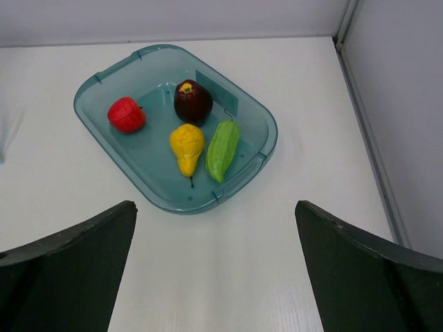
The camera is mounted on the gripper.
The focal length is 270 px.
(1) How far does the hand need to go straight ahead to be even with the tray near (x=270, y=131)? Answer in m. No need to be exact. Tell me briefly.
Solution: 0.25 m ahead.
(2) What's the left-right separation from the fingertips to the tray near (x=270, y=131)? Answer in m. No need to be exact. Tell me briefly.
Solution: Best guess: 0.09 m to the right.
